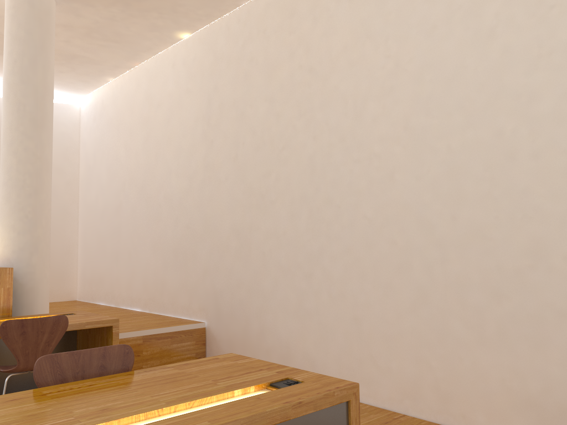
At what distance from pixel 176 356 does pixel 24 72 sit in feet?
9.77

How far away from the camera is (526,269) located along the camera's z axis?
2.68m

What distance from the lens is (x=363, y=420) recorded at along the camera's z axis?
3.10 metres

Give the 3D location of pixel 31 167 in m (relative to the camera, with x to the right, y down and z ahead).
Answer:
(-2.26, -0.40, 4.40)

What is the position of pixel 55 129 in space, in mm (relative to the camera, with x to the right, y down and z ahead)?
(-3556, -1300, 7663)

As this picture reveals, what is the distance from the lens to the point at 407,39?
130 inches

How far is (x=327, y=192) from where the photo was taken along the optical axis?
12.5 feet

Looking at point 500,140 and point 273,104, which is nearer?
point 500,140

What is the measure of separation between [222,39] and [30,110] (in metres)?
1.94

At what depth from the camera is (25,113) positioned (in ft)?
14.4

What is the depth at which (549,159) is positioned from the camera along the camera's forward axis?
103 inches

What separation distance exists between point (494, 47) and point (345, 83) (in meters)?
1.14

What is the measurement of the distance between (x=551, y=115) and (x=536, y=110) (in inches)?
3.4

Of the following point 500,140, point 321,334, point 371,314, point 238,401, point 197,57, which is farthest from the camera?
point 197,57

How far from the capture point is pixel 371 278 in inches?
136

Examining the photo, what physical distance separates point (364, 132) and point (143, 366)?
2884mm

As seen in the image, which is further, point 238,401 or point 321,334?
point 321,334

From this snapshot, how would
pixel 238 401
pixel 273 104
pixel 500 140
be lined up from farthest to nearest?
1. pixel 273 104
2. pixel 500 140
3. pixel 238 401

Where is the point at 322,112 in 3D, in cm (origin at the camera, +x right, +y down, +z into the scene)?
(31, -79, 388)

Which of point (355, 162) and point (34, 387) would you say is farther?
point (34, 387)

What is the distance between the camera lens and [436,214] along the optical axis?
10.2ft

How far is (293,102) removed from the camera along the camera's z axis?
4143mm

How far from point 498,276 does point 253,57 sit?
9.71ft
